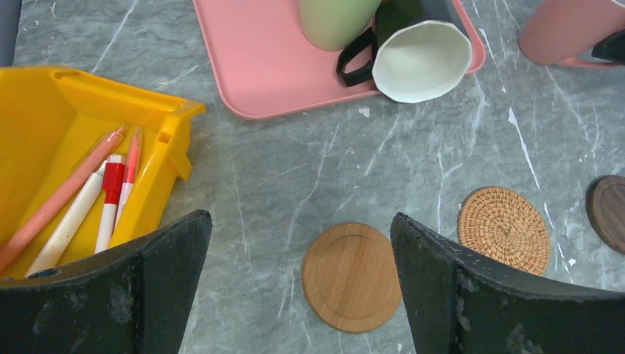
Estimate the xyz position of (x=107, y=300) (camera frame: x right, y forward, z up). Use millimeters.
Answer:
(-49, 76, -29)

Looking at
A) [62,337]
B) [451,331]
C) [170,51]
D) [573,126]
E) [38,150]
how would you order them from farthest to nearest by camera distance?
[573,126] → [170,51] → [38,150] → [451,331] → [62,337]

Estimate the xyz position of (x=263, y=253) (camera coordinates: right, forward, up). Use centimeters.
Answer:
(-4.1, 27.2, -6.3)

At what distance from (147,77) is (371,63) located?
21.3 cm

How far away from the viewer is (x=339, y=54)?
0.34m

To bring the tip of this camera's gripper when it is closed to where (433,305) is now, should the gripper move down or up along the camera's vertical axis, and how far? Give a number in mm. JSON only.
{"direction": "down", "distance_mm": 21}

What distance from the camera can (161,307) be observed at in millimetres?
103

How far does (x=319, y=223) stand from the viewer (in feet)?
0.94

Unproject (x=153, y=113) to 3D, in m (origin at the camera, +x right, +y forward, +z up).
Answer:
(-0.128, 0.257, 0.053)

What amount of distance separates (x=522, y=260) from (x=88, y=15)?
48.6 centimetres

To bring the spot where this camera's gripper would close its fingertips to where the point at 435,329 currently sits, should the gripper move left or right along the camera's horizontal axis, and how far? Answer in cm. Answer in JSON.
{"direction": "right", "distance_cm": 4.3}

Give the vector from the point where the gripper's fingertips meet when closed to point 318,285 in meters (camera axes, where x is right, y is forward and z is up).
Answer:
(0.012, 0.116, -0.072)

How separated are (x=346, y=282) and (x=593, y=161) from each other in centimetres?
32.9

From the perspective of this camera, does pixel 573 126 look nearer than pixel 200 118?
No

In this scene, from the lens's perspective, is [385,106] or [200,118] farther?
[385,106]

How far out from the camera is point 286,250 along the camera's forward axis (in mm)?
276

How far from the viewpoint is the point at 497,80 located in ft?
1.23

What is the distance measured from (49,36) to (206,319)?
29.9cm

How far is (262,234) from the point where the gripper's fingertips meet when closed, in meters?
0.14

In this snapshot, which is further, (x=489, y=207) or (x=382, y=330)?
(x=489, y=207)

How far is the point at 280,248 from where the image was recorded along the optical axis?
0.28m

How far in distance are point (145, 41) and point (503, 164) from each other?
391mm

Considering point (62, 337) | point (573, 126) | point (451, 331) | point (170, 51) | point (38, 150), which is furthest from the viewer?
point (573, 126)

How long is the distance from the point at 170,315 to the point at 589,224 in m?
0.41

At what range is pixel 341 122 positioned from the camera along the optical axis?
323mm

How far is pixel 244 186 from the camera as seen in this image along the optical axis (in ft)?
0.94

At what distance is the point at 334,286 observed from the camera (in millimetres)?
267
